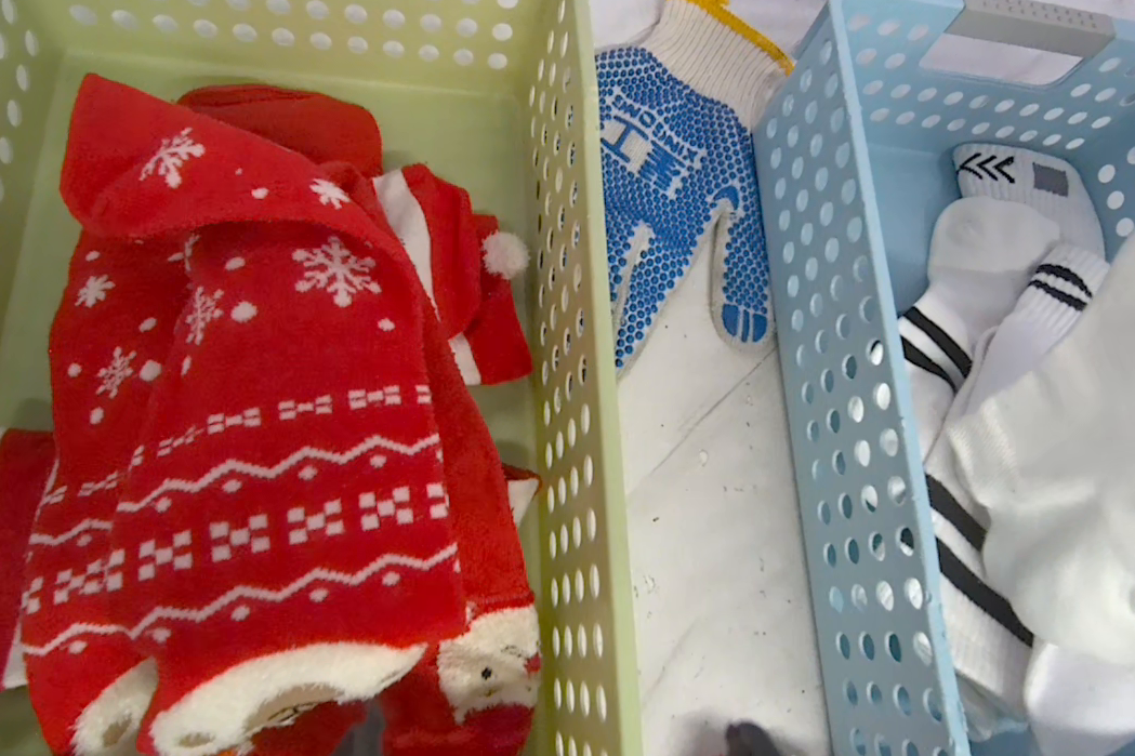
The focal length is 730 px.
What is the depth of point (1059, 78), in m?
0.34
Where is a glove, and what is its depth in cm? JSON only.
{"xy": [686, 84], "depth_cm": 35.6}
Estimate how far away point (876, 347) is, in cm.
25.2
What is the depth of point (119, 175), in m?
0.20
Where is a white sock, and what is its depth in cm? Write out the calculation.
Pixel: (1018, 175)
Endpoints: (955, 152), (1097, 215)
Size in the image = √((1097 - 955)² + (215 - 152)²) = 155 px
True size ≈ 8.1 cm
Distance = focal length · true size / size in the image = 730 · 8.1 / 155 = 38.1 cm
